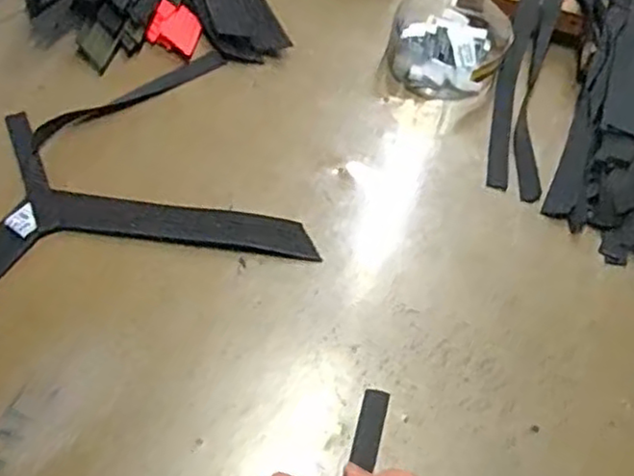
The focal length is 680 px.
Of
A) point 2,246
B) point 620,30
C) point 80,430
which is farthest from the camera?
point 620,30

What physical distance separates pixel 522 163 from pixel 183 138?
0.273m

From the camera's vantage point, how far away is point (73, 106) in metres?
0.548

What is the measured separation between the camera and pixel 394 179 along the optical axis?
0.538m

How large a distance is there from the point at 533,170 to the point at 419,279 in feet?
0.463

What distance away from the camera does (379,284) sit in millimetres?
489

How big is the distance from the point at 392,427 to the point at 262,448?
8.6cm

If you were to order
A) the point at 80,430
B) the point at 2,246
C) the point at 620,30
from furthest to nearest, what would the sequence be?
the point at 620,30
the point at 2,246
the point at 80,430

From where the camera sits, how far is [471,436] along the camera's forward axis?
441 millimetres

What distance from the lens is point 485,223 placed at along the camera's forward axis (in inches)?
20.62

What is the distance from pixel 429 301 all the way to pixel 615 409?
143mm

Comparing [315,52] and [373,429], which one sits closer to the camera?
[373,429]

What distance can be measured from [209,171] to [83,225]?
0.104 metres

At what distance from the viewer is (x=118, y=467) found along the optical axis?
0.417 metres

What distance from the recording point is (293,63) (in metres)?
0.598

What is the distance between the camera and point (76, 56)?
573mm

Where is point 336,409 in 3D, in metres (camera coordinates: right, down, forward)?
(0.012, 0.113, 0.440)

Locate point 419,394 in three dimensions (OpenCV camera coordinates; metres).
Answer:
(0.069, 0.106, 0.452)

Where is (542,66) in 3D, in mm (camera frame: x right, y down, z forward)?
(199, -151, 608)

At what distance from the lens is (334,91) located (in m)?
0.592

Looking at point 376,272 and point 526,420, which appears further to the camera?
point 376,272

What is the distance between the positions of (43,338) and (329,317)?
196mm
